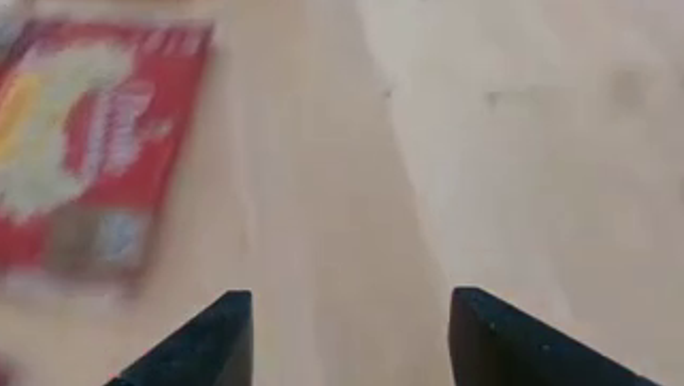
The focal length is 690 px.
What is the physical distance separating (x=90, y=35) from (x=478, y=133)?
20.0 centimetres

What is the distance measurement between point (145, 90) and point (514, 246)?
179 millimetres

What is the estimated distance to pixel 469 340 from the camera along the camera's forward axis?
0.097 metres

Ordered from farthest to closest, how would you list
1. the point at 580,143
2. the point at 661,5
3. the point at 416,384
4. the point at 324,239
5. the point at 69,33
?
the point at 661,5, the point at 69,33, the point at 580,143, the point at 324,239, the point at 416,384

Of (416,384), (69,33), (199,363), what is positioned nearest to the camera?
(199,363)

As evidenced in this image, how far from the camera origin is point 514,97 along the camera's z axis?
33.6cm

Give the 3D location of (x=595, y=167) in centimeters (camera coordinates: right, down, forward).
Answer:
(10.8, -1.1, 30.5)

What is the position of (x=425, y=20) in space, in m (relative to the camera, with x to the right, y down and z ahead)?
(0.044, -0.093, 0.378)

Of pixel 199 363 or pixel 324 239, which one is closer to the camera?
pixel 199 363

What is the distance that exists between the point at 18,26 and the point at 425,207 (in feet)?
0.774

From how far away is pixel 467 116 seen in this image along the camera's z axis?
327mm

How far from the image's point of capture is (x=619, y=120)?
1.065ft

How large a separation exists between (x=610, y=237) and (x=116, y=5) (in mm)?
289

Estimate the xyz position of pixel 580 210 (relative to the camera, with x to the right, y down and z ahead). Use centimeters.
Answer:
(9.7, 0.7, 29.0)

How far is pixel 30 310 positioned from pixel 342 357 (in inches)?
4.75

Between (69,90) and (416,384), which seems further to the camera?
(69,90)

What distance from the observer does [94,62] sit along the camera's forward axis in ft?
1.084

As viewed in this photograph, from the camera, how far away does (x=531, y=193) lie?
0.971ft

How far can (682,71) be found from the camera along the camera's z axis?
0.348 meters

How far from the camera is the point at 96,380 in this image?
236mm

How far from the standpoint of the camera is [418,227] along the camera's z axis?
0.931 feet

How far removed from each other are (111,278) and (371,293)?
0.101 meters

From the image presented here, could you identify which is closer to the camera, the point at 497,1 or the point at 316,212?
the point at 316,212
